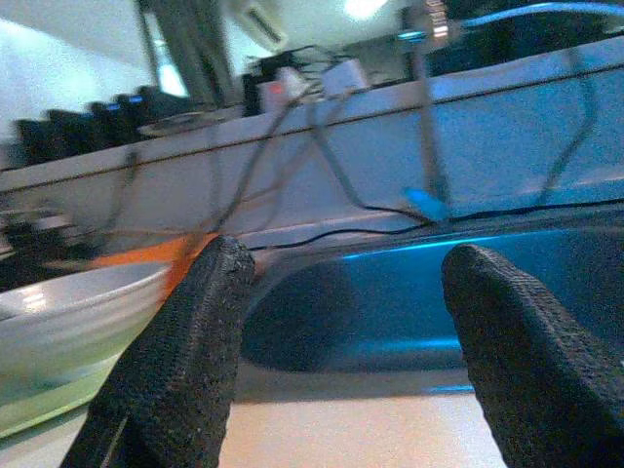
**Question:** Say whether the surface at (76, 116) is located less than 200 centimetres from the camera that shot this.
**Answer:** Yes

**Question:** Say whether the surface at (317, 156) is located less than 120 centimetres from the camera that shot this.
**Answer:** Yes

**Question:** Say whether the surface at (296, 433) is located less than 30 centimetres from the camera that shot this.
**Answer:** Yes

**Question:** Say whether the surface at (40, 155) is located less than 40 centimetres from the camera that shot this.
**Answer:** No

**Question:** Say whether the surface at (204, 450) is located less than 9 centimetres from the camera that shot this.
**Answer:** Yes

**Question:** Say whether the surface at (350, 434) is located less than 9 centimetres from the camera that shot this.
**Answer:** No

